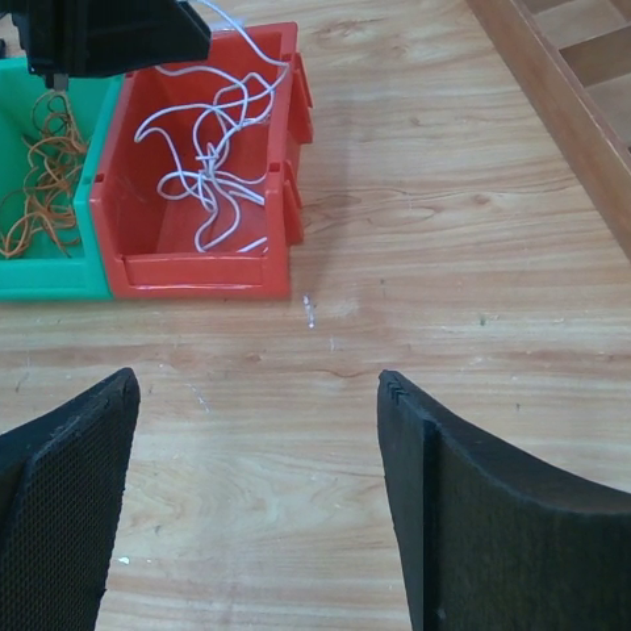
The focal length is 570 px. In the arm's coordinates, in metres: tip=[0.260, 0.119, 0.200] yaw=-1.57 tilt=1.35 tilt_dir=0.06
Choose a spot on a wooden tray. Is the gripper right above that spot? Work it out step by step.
Wooden tray: at (625, 65)
Spot straight below the gripper: (351, 502)
Offset right in the image ≈ 0.201 m
Offset up in the image ≈ 0.272 m
Image right, in the arm's axes = (cos(yaw), sin(yaw)) = (cos(-1.57), sin(-1.57)) = (0.001, -1.000)
Image up, in the arm's axes = (-sin(yaw), cos(yaw)) = (1.000, 0.001)
Move = offset right × image right + offset up × image up = 0.201 × (0.001, -1.000) + 0.272 × (1.000, 0.001) = (0.272, -0.201) m
Target = tip + move = (0.260, 0.119) + (0.272, -0.201) = (0.532, -0.082) m
Length of the move = √(0.272² + (-0.201)²) = 0.338 m
Lined up (within 0.02 m)? 0.338 ≥ 0.02, so no
